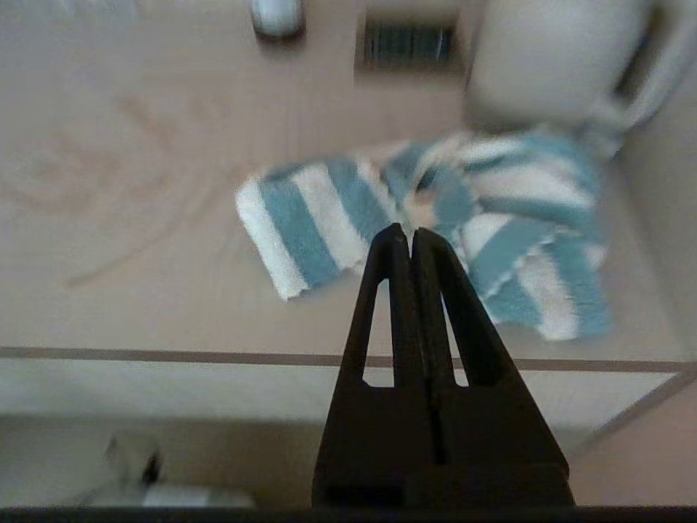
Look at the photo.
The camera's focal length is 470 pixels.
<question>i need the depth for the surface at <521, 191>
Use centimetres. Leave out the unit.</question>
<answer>37.8</answer>
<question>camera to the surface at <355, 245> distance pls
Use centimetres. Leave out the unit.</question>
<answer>41.2</answer>
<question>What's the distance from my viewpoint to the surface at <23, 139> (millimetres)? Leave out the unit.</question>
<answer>548</answer>
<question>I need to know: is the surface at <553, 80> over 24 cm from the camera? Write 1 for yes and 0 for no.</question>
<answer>1</answer>
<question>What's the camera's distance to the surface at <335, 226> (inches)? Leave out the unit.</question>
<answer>16.3</answer>
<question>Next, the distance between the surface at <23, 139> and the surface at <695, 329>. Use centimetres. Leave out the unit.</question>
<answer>70.4</answer>
